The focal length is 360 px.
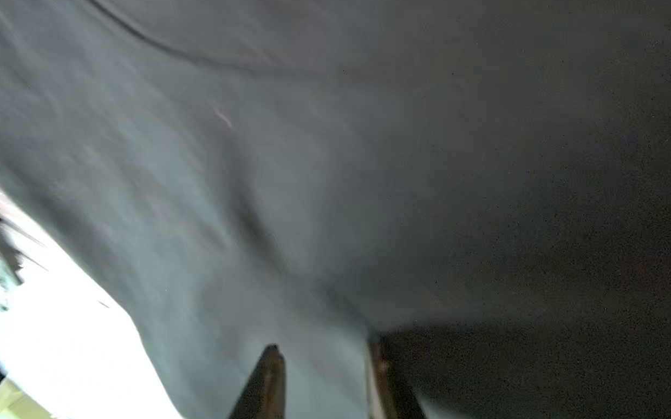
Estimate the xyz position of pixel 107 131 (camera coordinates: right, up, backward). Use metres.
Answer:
(-0.068, 0.022, -0.103)

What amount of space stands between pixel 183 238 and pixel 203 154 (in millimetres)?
37

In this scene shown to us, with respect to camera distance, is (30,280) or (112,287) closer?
(112,287)

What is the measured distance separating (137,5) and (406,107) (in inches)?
2.42

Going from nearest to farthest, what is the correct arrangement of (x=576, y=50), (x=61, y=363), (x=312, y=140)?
(x=576, y=50) < (x=312, y=140) < (x=61, y=363)

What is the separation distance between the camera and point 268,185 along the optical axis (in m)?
0.089

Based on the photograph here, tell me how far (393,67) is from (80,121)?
0.100m

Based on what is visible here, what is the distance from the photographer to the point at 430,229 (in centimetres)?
8.3

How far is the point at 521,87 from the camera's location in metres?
0.060

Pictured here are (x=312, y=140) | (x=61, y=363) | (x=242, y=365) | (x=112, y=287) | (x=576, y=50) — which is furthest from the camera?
(x=61, y=363)

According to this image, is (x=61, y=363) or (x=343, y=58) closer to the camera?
(x=343, y=58)

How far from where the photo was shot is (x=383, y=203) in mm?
83

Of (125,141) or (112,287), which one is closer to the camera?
(125,141)

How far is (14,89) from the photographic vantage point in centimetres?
11.7

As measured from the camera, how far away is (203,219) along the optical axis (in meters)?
0.107

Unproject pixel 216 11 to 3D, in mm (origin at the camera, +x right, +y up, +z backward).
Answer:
(-23, 36, -66)

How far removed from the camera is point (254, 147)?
0.274 ft

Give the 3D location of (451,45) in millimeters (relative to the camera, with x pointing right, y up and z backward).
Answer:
(19, 26, -58)

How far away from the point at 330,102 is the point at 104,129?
0.247 ft

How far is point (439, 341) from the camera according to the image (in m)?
0.098

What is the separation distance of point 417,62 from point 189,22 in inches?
1.85

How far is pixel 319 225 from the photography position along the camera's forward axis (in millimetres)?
92

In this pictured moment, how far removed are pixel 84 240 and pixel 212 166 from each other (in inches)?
4.00
